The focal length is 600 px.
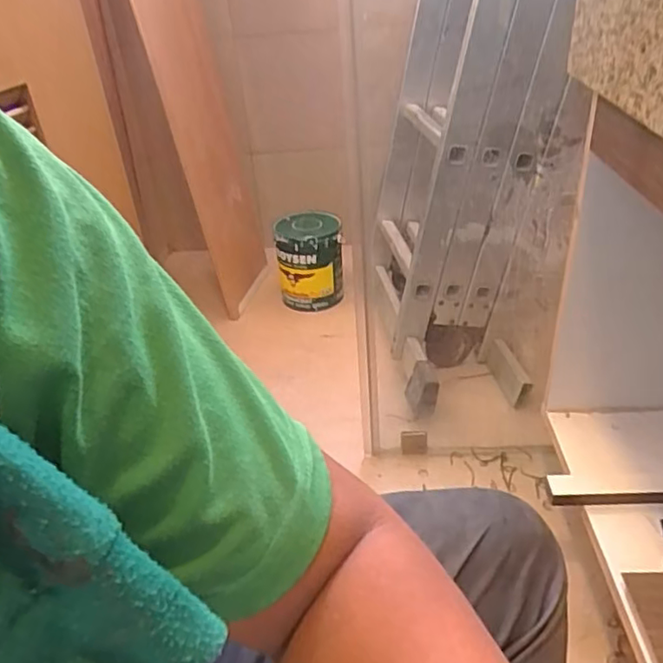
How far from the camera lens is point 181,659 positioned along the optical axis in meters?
0.18

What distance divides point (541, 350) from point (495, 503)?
800mm

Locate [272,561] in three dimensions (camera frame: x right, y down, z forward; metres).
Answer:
(-0.023, 0.089, 0.233)

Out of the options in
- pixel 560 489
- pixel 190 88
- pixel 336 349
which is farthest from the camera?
pixel 336 349

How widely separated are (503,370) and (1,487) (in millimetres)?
1253

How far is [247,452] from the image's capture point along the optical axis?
236 millimetres

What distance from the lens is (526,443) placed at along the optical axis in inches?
41.92

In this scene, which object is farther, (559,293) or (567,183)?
(559,293)

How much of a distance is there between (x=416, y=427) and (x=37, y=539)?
3.360ft

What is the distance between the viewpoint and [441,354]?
1358mm

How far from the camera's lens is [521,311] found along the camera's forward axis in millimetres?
1251

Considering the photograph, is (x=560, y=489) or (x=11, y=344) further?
(x=560, y=489)

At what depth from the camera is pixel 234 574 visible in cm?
22.5

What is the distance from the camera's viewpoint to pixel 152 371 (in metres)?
0.21

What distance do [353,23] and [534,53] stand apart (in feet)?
3.26

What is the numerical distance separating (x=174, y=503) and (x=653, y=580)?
65.7 centimetres

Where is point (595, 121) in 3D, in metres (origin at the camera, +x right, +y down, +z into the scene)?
(0.308, -0.246, 0.702)

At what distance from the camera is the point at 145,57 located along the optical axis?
1.24m

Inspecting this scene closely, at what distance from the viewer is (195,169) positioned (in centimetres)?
140.6

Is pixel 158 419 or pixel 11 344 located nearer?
pixel 11 344

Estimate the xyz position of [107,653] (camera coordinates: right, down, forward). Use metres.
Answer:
(-0.065, 0.094, 0.175)

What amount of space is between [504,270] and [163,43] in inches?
33.22

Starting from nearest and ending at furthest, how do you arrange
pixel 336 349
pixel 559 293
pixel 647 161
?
1. pixel 647 161
2. pixel 559 293
3. pixel 336 349
